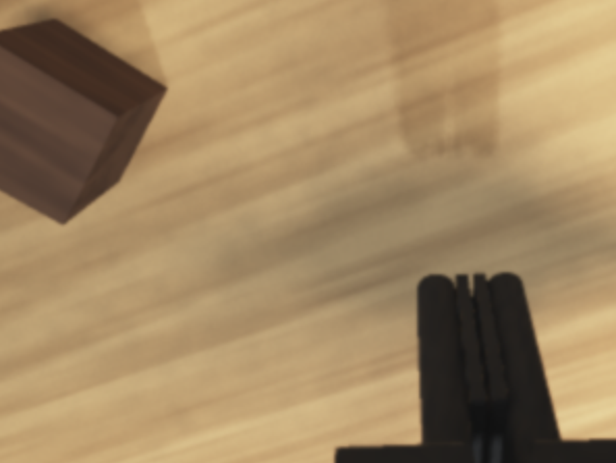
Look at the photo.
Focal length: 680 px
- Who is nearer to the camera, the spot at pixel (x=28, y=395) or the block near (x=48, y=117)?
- Between the spot at pixel (x=28, y=395) and the block near (x=48, y=117), the one that comes first in depth is the block near (x=48, y=117).
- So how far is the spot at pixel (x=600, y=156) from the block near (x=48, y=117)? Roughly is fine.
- The direct distance between the spot at pixel (x=600, y=156) and the block near (x=48, y=117) works out to 103 mm.
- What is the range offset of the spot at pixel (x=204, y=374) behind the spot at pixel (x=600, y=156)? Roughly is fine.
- From the camera, the spot at pixel (x=204, y=374) is more distant than the spot at pixel (x=600, y=156) by 37 mm.
